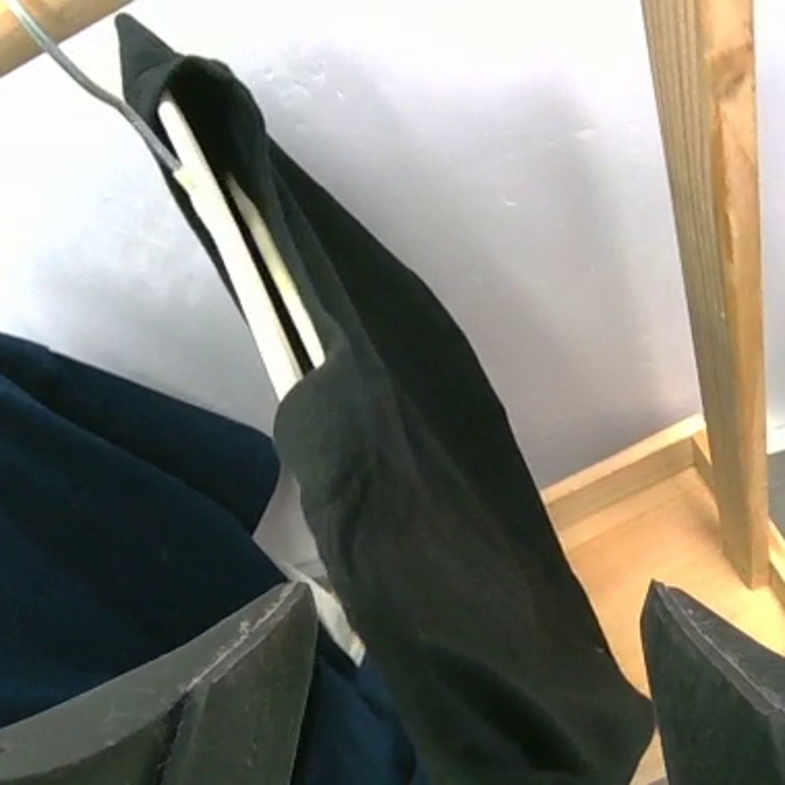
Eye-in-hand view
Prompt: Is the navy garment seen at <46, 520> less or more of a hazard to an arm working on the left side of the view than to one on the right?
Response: more

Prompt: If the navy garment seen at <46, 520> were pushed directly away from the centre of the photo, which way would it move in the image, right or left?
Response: left

